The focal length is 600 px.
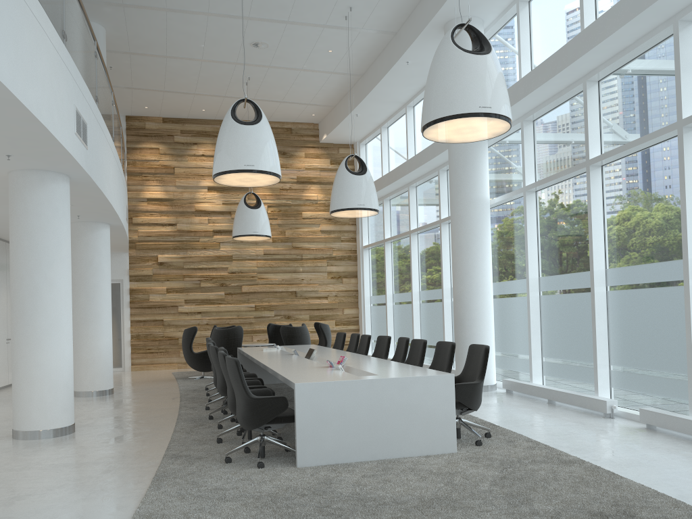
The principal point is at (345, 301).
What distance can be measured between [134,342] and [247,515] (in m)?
12.6

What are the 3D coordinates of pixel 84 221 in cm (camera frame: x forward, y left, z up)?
(1058, 461, 140)

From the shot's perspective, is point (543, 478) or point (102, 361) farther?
point (102, 361)

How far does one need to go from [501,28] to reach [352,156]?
3265 mm

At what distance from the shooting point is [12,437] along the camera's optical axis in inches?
275

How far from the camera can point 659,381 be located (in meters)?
6.72

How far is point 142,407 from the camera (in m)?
9.13

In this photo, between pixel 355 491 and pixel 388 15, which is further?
pixel 388 15

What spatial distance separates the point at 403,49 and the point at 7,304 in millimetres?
9591

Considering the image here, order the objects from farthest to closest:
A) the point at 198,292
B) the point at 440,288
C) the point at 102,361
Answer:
the point at 198,292 > the point at 440,288 > the point at 102,361

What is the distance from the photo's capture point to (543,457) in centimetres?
530

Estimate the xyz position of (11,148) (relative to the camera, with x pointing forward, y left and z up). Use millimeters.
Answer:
(6055, 3376, 1543)

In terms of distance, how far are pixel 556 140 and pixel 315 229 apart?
29.6 feet

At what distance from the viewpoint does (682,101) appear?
239 inches

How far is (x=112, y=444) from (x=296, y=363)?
7.39 feet

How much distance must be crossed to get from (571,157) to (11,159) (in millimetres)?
6992

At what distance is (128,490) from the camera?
4691 millimetres

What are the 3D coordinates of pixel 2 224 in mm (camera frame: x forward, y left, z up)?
(10690, 6130, 1361)

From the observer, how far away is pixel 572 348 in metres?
8.36

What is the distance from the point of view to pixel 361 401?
5337mm

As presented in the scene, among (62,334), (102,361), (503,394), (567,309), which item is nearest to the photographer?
(62,334)

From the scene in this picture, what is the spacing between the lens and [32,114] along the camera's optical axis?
16.7ft

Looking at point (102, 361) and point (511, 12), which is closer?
point (511, 12)
